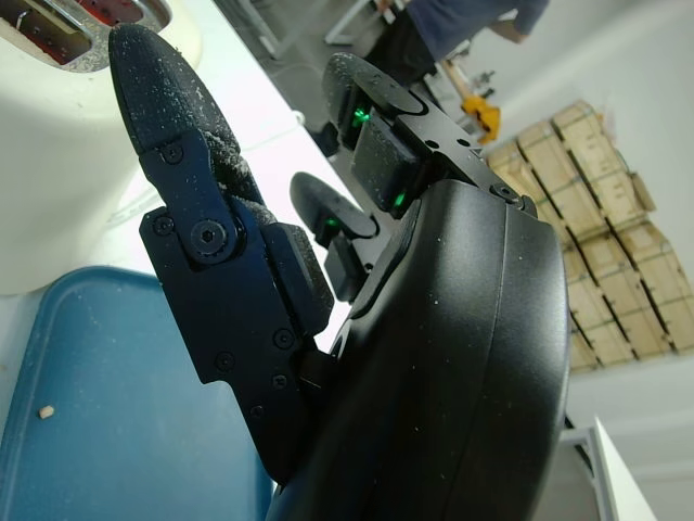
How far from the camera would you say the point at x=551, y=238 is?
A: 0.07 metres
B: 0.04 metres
A
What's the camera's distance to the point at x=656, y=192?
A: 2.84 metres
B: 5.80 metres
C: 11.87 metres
A
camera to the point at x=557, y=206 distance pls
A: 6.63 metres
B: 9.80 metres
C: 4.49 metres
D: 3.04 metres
D
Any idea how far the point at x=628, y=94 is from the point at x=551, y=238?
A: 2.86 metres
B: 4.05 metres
B
